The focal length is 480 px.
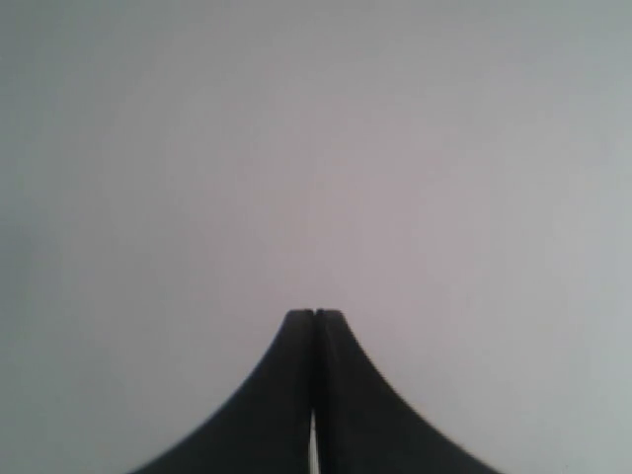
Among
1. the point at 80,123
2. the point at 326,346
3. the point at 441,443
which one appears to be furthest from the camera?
the point at 80,123

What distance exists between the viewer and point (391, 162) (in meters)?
0.375

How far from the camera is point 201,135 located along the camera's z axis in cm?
39.0

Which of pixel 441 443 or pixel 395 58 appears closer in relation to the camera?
pixel 441 443

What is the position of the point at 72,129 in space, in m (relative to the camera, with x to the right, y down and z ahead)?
(-0.196, -0.069, 0.398)

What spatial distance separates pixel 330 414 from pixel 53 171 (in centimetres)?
38.3

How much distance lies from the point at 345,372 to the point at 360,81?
1.113 feet

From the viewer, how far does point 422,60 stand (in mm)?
396

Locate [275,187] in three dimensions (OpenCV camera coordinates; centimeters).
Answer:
(-3.0, -2.2, 37.6)

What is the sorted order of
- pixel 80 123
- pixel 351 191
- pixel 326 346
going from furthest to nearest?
pixel 80 123
pixel 351 191
pixel 326 346

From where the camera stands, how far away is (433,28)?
0.403 meters

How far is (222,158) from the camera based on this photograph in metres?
0.385

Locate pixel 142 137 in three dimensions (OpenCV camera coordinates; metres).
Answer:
(-0.138, -0.062, 0.393)

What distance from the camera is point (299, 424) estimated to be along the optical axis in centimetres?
7.4

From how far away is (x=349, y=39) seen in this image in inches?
15.92

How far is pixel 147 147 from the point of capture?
0.391 meters

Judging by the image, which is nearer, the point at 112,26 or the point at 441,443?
the point at 441,443

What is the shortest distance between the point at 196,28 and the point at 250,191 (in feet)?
0.501

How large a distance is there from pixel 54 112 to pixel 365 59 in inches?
10.18

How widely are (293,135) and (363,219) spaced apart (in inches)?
3.47

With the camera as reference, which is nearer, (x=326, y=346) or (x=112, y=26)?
(x=326, y=346)

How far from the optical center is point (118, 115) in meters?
0.399

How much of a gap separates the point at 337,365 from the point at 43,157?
0.385 metres
